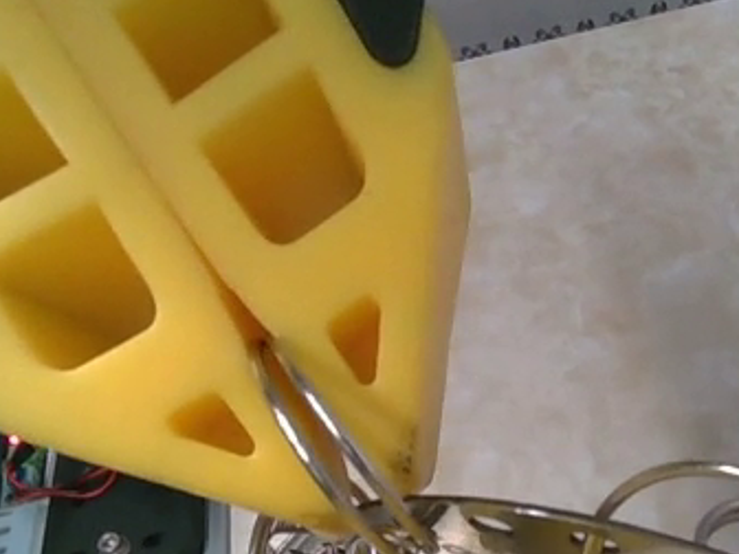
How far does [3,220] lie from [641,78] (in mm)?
539

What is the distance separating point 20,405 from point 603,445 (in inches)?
12.78

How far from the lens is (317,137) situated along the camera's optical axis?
0.074 metres

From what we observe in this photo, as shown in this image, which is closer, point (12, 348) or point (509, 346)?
point (12, 348)

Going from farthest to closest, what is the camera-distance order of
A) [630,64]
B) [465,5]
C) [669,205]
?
[465,5], [630,64], [669,205]

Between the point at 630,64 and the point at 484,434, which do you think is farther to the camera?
the point at 630,64

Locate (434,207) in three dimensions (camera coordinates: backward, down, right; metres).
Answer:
(-0.072, -0.006, 0.005)

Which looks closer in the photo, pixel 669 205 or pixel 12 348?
pixel 12 348

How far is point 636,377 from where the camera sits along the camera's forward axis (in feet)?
1.259

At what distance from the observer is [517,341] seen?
41.7 cm

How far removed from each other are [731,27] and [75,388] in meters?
0.594

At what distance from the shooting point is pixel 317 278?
0.071 meters

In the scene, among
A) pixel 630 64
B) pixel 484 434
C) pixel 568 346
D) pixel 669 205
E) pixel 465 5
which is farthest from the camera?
pixel 465 5

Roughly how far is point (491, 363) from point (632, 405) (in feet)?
0.233

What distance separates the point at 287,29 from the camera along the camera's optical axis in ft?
0.227

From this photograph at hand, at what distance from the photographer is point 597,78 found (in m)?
0.564

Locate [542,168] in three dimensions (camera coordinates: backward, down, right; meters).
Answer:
(-0.509, -0.064, 0.102)

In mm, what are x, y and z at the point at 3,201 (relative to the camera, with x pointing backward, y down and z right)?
(-69, -5, -27)

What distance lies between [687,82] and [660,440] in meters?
0.275

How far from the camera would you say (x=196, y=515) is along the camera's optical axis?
0.381m

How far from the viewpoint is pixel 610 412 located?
37.3 cm

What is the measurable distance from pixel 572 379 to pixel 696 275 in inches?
3.50

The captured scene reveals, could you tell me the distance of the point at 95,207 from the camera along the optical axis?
0.070m
